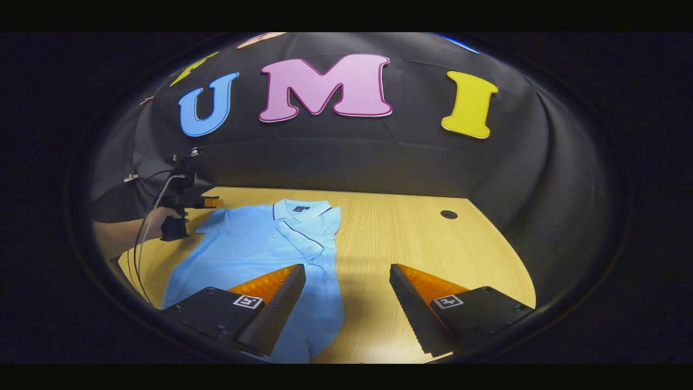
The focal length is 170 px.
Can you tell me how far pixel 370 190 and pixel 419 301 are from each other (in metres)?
0.53

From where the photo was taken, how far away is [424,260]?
0.30 meters

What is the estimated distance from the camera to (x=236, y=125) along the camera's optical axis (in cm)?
41.4

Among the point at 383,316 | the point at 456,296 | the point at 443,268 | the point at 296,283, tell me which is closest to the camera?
the point at 456,296

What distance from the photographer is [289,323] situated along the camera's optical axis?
0.17 meters

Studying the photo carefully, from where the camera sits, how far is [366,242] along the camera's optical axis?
35.7 centimetres

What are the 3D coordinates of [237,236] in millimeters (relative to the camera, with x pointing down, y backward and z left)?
(83, -342, 282)

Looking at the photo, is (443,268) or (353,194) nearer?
(443,268)

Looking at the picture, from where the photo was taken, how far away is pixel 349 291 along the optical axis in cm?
23.6

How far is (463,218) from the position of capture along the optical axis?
17.45 inches

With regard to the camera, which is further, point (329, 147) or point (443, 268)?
point (329, 147)

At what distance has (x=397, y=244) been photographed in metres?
0.35

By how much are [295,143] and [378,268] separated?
18.46 inches

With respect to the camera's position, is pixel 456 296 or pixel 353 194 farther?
pixel 353 194

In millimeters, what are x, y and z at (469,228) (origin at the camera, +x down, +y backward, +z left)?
(71, -391, -379)

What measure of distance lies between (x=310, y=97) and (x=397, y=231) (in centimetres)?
48.3

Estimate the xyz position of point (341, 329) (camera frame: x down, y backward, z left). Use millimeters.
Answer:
(196, -165, 7)

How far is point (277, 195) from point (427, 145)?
0.55 metres

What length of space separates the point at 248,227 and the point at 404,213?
450mm

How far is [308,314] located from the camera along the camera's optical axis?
186mm

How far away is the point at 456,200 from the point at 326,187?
1.749 ft

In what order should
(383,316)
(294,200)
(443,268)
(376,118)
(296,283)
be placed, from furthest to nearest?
(294,200)
(376,118)
(443,268)
(383,316)
(296,283)

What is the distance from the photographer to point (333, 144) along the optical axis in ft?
1.54
